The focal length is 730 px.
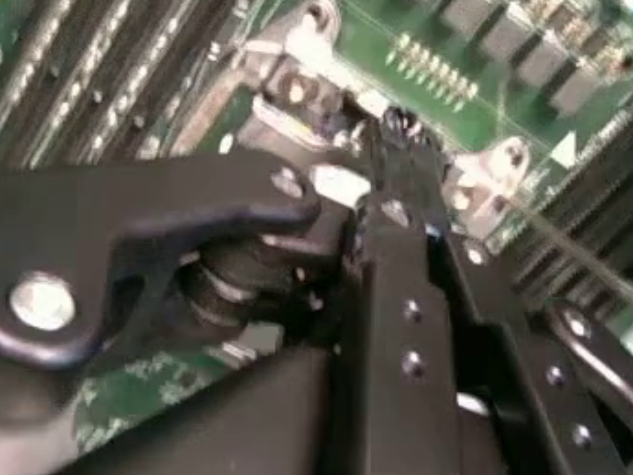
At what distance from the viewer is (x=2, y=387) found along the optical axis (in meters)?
0.067

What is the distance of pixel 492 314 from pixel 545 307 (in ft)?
0.058

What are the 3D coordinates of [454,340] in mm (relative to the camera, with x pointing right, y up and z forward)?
(21, -15, 109)

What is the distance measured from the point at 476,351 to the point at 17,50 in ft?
0.454

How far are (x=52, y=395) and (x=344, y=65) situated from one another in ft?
0.426

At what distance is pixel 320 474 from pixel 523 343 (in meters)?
0.040

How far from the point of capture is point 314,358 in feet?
0.288

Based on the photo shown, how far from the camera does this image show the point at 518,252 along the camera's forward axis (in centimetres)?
21.1

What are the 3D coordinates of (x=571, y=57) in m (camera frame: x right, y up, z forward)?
(0.064, 0.045, 0.179)

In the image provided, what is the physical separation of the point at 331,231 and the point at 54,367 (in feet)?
0.200

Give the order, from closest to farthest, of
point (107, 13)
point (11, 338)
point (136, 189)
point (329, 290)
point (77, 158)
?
point (11, 338) → point (136, 189) → point (329, 290) → point (107, 13) → point (77, 158)

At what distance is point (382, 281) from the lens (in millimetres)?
98

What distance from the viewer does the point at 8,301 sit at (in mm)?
68

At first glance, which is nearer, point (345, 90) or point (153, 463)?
point (153, 463)

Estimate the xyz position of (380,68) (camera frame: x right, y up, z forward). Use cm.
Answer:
(1.6, 4.3, 18.2)

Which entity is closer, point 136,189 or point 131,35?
point 136,189

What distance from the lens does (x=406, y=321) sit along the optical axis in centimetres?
9.2

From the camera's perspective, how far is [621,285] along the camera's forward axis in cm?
21.5

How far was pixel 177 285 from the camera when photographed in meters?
0.111

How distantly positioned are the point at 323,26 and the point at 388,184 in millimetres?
59

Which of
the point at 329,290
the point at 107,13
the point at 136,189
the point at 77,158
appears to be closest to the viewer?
the point at 136,189

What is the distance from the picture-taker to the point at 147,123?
0.623ft
